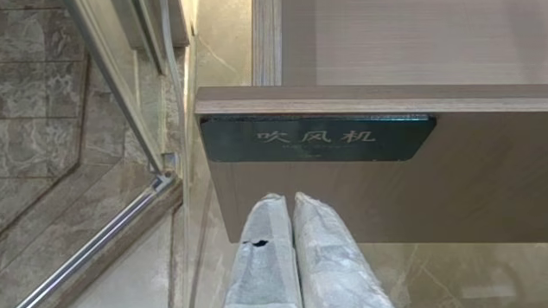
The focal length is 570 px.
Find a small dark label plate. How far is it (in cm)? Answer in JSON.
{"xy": [315, 137], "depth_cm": 25.5}
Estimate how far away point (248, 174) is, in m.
0.282
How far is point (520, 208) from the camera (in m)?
0.333
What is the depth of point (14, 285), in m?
0.621
